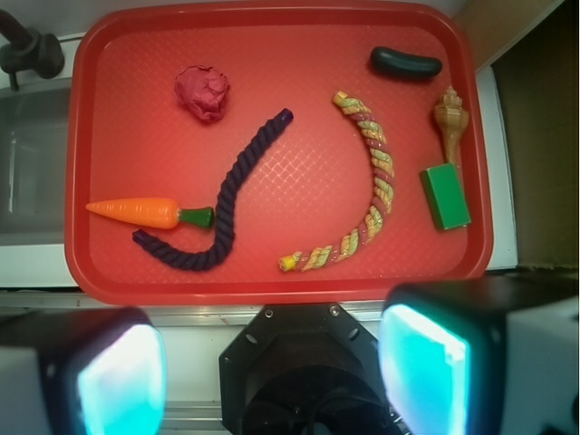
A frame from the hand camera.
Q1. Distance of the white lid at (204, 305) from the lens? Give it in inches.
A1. This image doesn't seem to have a white lid in it.

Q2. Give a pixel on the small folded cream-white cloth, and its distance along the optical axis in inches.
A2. The camera can't see the small folded cream-white cloth from here.

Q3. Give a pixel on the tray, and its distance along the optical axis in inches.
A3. (82, 154), 11 in

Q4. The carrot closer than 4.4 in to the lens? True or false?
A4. false

